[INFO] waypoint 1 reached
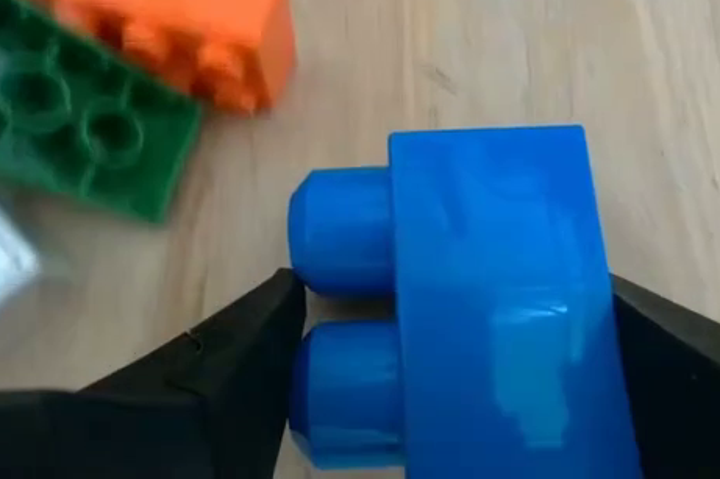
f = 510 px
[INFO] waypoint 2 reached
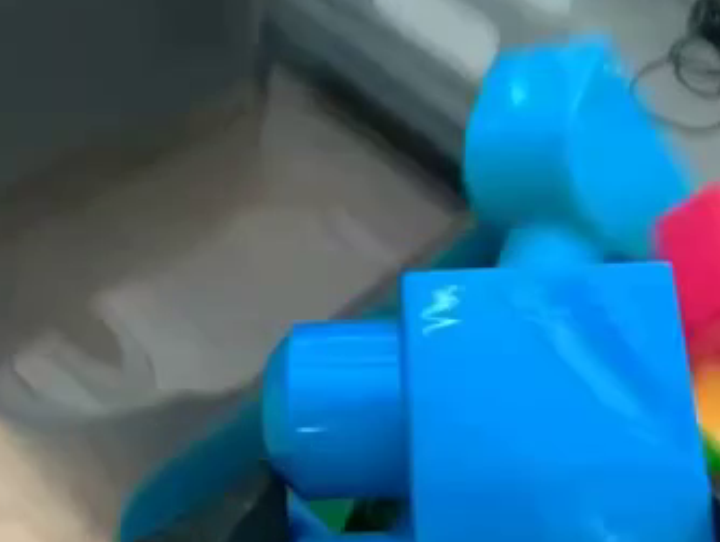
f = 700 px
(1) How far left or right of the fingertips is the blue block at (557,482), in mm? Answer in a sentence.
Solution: Laterally, the blue block at (557,482) lies away from the gripper tips by 9 mm right.
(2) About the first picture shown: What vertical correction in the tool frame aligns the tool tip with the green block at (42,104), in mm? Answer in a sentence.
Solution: In gripper coordinates, the vertical delta from the gripper's pointing axis to the green block at (42,104) is 39 mm up.
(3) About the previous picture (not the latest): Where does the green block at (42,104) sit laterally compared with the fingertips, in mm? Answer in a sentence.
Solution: Lining my fingers up with the green block at (42,104) takes a sideways move of 76 mm left.
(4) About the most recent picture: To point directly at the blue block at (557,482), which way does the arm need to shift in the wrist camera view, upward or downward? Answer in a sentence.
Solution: For the jaws to point directly at the blue block at (557,482), the camera frame direction is up.
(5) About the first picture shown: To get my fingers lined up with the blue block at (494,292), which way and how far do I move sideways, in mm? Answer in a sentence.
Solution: For the fingers to line up with the blue block at (494,292), the hand should shift 8 mm right.
